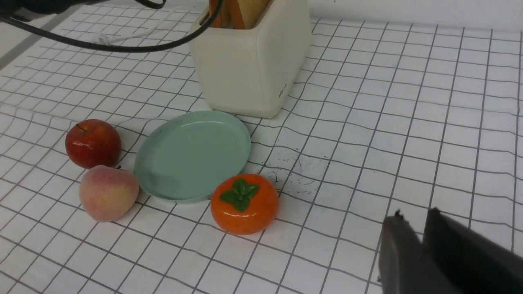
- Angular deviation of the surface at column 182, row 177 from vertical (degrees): 89 deg
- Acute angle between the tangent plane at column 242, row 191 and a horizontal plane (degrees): 2 deg
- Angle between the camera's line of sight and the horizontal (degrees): 46 deg
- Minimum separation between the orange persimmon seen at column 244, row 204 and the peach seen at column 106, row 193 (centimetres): 13 cm
